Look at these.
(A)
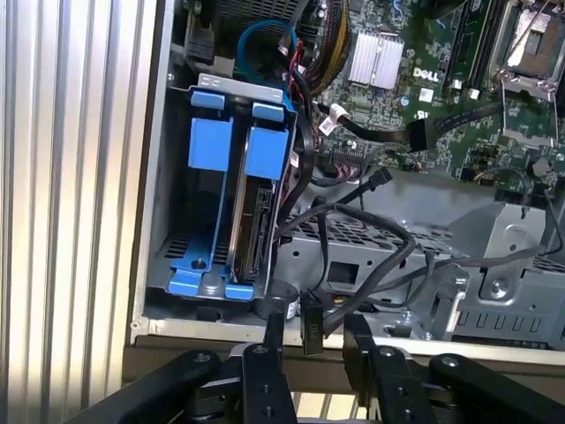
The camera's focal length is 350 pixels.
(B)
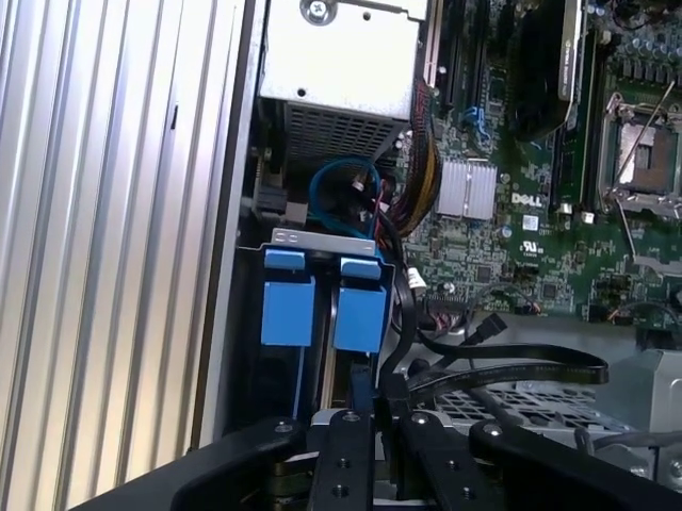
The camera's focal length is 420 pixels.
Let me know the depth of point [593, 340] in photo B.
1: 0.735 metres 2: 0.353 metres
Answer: 2: 0.353 metres
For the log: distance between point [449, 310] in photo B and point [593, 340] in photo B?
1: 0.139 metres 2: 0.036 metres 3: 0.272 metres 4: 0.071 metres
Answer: 1: 0.139 metres
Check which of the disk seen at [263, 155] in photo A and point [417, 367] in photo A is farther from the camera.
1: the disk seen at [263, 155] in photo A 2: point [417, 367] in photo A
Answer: 1: the disk seen at [263, 155] in photo A
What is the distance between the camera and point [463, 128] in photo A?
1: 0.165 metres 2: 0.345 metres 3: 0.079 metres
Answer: 2: 0.345 metres
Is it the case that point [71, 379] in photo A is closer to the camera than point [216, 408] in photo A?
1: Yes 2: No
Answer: 2: No
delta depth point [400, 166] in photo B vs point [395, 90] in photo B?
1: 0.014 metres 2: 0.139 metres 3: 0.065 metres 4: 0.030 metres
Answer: 2: 0.139 metres
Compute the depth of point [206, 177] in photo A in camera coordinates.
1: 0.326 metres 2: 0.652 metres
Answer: 1: 0.326 metres
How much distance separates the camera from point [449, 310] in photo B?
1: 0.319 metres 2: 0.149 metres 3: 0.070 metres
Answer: 1: 0.319 metres
